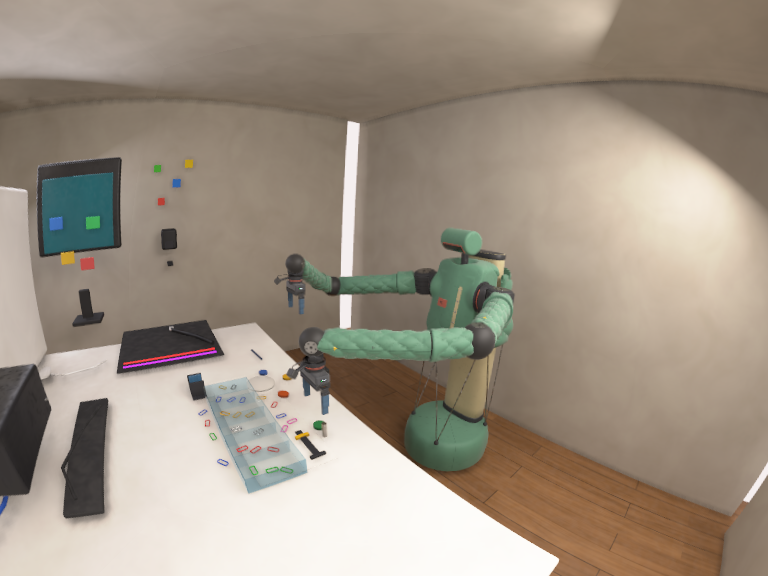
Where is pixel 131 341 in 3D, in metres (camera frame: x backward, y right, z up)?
(-1.376, -1.369, -0.290)

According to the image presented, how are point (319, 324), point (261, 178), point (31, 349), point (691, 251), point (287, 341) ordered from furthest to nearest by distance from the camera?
point (319, 324) → point (287, 341) → point (261, 178) → point (691, 251) → point (31, 349)

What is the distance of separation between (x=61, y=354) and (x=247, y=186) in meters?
2.00

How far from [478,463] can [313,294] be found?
2.24 meters

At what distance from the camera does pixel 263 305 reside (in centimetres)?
293.2

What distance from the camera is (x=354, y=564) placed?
51.5 centimetres

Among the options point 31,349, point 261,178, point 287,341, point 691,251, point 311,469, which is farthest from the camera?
point 287,341

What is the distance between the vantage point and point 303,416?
41.24 inches

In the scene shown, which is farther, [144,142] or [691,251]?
[144,142]

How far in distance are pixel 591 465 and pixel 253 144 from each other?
3.60 m

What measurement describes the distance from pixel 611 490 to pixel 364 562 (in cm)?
176.4

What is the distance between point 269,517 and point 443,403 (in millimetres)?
1561

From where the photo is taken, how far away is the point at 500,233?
211.4cm

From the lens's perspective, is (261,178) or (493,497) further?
(261,178)

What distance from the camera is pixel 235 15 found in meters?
1.01

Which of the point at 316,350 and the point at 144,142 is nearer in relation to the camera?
the point at 316,350

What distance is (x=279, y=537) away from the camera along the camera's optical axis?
1.841 ft

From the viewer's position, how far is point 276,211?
2.81m

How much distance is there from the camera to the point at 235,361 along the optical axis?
1.38m

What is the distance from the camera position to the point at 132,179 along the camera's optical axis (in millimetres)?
1922

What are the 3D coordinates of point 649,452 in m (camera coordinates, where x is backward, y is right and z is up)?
(-1.337, 1.626, -1.007)

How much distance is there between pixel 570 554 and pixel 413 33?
2.68 m

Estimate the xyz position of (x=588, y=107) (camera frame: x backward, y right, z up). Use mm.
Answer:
(-1465, 1223, 1079)
